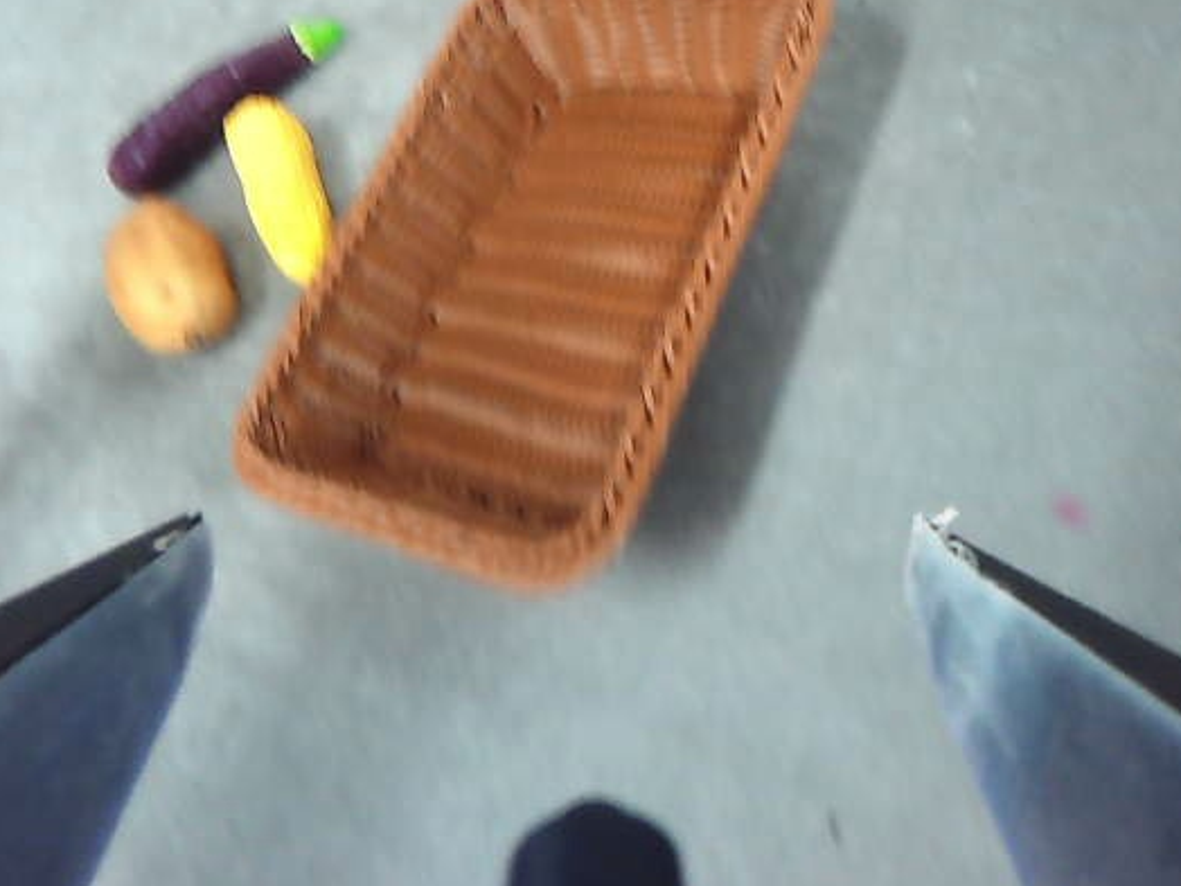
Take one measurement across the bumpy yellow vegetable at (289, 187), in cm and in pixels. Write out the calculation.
Physical size ~ 4.3 cm
Edges: (244, 202), (321, 177)
Size in the image = sqrt((321 - 244)**2 + (202 - 177)**2) = 81 px
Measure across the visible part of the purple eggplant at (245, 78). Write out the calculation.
Physical size ~ 15.5 cm
Edges: (118, 184), (314, 21)
Size in the image = sqrt((314 - 118)**2 + (184 - 21)**2) = 255 px
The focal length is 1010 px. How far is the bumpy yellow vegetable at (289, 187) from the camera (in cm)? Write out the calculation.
Depth = focal length * physical size / size in the image = 1010 * 4.3 / 81 = 53.6 cm
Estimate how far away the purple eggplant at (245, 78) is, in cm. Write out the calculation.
Depth = focal length * physical size / size in the image = 1010 * 15.5 / 255 = 61.4 cm
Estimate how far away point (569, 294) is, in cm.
47.9
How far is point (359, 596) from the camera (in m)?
0.45
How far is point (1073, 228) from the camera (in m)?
0.40
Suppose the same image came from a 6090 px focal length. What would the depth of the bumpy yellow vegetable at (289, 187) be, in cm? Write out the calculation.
Depth = focal length * physical size / size in the image = 6090 * 4.3 / 81 = 323.3 cm
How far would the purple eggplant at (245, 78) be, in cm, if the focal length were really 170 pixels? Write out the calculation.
Depth = focal length * physical size / size in the image = 170 * 15.5 / 255 = 10.3 cm
